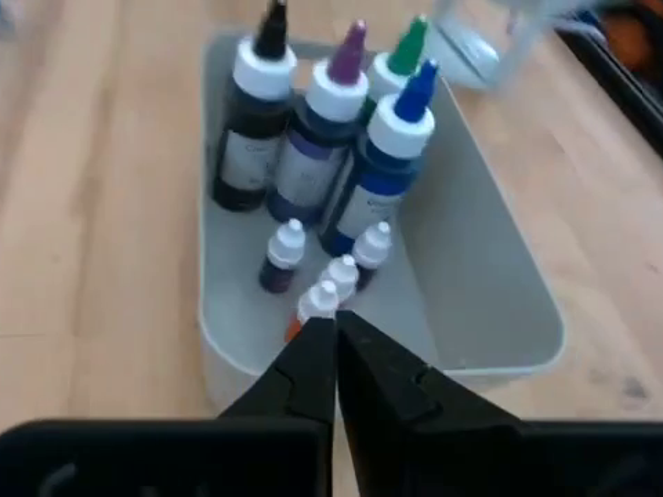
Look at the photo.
How far into the scene is point (413, 235), counting from the camera? Use mm. Leave out the unit.

283

Could you estimate how far point (180, 348) is from the camera? Use mm. Leave out the unit.

210

Which is farther away in this picture, point (473, 362) or point (51, 89)?

point (51, 89)

